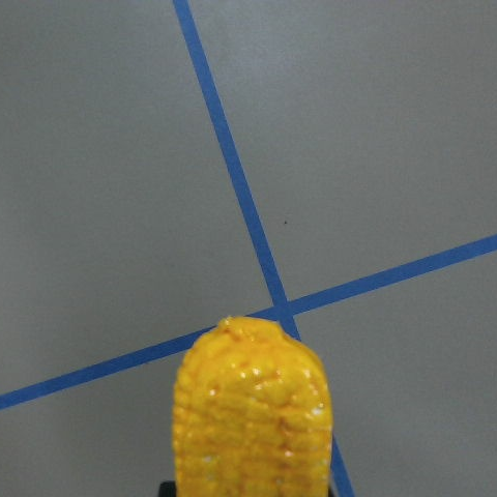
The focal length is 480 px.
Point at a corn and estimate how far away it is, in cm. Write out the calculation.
Position in the image: (254, 424)
Edge pixels: (174, 406), (330, 406)
Size in the image = 330 - 174 = 156 px
Physical size ~ 4.3 cm
Distance = focal length * physical size / size in the image = 480 * 4.3 / 156 = 13.2 cm
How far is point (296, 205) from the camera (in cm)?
33.5
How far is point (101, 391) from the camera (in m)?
0.345
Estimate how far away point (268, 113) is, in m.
0.338
